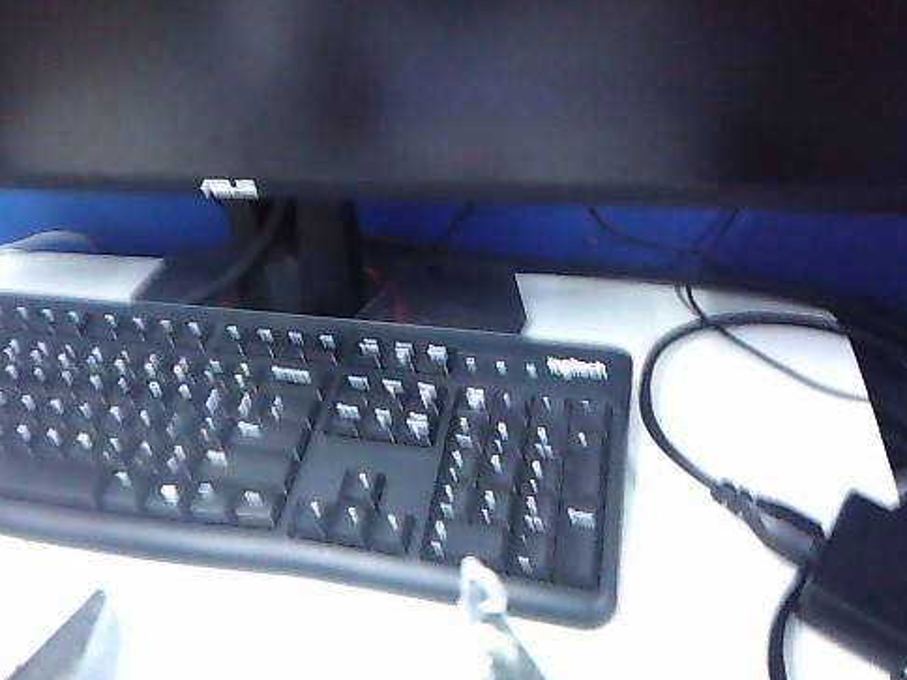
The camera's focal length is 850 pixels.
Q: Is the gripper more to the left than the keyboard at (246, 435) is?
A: no
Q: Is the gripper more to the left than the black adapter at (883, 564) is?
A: yes
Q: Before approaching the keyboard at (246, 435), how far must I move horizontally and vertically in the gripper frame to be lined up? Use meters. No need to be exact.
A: 0.06 meters left / 0.22 meters down
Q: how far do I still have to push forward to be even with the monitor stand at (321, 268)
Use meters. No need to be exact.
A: 0.36 meters
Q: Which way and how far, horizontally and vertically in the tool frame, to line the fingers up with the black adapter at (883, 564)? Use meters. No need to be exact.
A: 0.21 meters right / 0.20 meters down
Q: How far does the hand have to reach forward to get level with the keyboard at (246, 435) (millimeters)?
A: 264 millimeters
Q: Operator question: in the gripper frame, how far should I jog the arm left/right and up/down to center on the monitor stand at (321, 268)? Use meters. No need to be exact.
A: 0.03 meters left / 0.18 meters down
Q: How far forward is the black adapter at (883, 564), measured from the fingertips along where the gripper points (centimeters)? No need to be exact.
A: 17 centimeters
